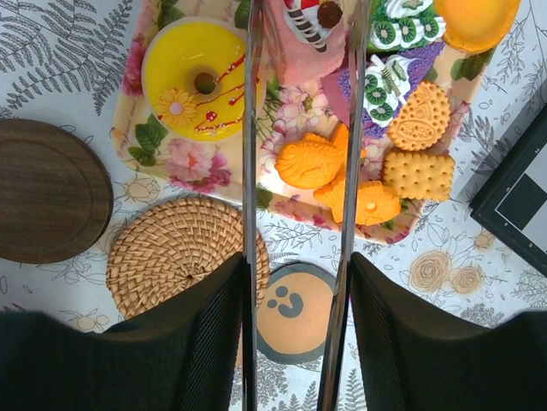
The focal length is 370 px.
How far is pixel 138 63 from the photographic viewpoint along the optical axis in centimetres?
21.1

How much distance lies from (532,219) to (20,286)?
0.38 metres

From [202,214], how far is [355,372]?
0.20 meters

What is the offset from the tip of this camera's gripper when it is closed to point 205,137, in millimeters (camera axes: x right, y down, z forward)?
(-49, -59, 65)

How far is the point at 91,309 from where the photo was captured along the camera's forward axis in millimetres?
265

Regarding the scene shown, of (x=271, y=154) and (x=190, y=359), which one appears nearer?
(x=190, y=359)

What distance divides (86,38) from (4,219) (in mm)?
118

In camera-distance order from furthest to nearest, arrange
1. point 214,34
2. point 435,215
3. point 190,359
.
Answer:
1. point 435,215
2. point 214,34
3. point 190,359

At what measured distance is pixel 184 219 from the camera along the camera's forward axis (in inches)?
9.76

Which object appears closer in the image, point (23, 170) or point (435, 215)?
point (23, 170)

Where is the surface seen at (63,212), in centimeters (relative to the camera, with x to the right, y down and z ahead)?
(-12.9, 0.5, 23.6)

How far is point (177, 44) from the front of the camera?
197 mm

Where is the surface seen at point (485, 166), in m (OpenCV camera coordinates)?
(0.169, -0.031, 0.279)

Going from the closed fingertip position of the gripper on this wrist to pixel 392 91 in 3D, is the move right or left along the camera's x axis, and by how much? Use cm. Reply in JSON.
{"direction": "right", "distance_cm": 5.9}

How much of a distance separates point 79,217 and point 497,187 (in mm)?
291

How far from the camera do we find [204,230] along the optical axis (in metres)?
0.25

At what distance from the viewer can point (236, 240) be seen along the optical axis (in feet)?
0.85

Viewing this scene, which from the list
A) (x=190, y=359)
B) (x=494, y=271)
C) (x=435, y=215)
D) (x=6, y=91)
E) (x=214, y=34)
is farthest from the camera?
(x=494, y=271)

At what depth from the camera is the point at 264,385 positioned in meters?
0.31

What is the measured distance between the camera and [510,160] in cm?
26.3

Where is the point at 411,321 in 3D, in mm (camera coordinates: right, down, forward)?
(29, 24, 74)

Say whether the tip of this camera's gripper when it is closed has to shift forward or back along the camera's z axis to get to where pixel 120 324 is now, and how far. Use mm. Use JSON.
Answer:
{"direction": "back", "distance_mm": 71}

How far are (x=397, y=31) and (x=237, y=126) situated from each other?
0.10 metres

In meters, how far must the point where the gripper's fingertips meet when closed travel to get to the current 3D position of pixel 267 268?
0.12

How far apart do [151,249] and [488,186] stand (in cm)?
25.1

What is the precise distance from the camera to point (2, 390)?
3.2 cm
